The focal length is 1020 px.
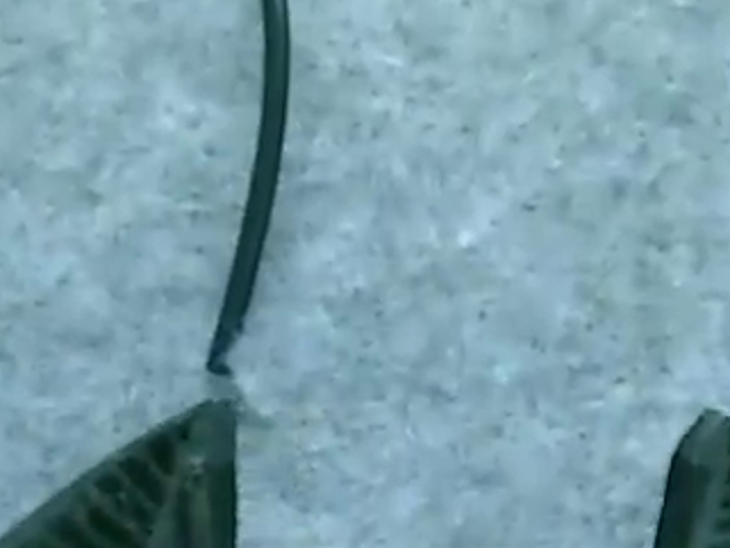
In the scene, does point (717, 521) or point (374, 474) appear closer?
point (717, 521)

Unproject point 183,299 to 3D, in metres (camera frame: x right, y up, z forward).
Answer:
(-0.024, -0.003, 0.137)

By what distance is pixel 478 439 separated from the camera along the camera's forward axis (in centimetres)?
14.1

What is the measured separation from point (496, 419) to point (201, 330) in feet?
0.137

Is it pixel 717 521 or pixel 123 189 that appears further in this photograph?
pixel 123 189

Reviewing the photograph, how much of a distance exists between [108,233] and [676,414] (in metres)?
0.081

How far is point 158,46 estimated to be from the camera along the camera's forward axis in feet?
0.447

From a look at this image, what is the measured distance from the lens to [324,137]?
0.454ft

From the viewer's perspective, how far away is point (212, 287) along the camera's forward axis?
137mm

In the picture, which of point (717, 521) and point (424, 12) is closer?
point (717, 521)

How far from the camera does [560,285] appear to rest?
142mm

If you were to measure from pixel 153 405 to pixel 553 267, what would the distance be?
5.7 centimetres

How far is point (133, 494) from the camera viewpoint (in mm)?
107

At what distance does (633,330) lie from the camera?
0.467 ft

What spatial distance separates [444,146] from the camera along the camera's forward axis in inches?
5.51

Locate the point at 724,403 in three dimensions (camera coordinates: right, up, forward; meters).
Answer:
(0.049, -0.018, 0.144)

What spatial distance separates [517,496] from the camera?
141 mm

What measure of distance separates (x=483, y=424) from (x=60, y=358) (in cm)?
5.7

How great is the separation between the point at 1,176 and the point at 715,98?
0.320 feet

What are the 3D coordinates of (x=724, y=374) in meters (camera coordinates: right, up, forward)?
(0.049, -0.014, 0.144)
